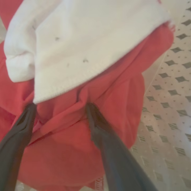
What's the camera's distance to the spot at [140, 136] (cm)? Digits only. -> 14.6
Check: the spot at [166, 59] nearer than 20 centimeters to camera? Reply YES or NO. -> YES
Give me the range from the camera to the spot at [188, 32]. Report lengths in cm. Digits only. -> 13.0
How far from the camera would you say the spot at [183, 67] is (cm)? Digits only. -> 13.0
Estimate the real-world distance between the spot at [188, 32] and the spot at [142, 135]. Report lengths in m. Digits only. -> 0.103
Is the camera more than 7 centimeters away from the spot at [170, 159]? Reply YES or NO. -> YES
